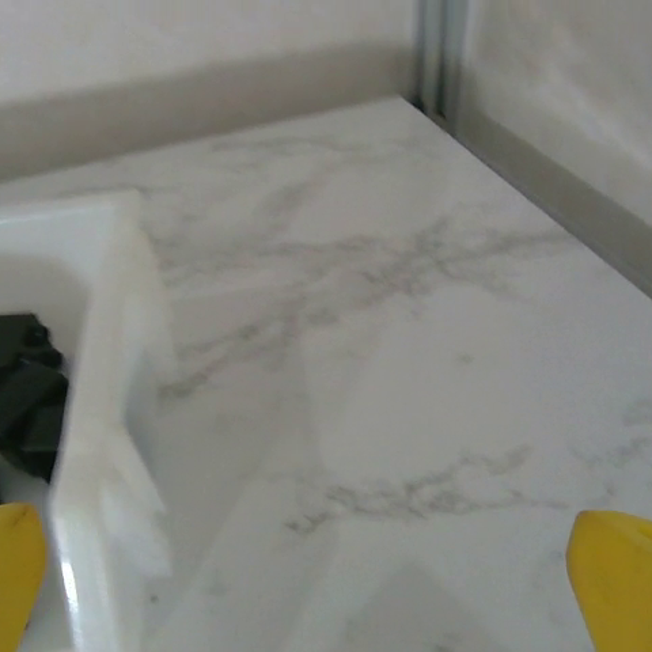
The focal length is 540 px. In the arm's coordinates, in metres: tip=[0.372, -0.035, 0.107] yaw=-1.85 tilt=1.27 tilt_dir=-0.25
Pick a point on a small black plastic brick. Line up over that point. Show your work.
Small black plastic brick: pixel (18, 340)
Spot straight below the gripper: below the picture
Error right in the picture ~ -0.129 m
Error up in the picture ~ 0.119 m
Picture right, in the arm's axes = (cos(yaw), sin(yaw)) = (cos(-1.85), sin(-1.85)) = (-0.276, -0.961)
Picture up, in the arm's axes = (-sin(yaw), cos(yaw)) = (0.961, -0.276)
Move = error right * picture right + error up * picture up = -0.129 * (-0.276, -0.961) + 0.119 * (0.961, -0.276) = (0.150, 0.091) m
Target = tip + move = (0.372, -0.035) + (0.150, 0.091) = (0.522, 0.056) m
Distance to move = sqrt(0.150**2 + 0.091**2) = 0.175 m
Already lined up (within 0.02 m)? 0.175 >= 0.02, so no
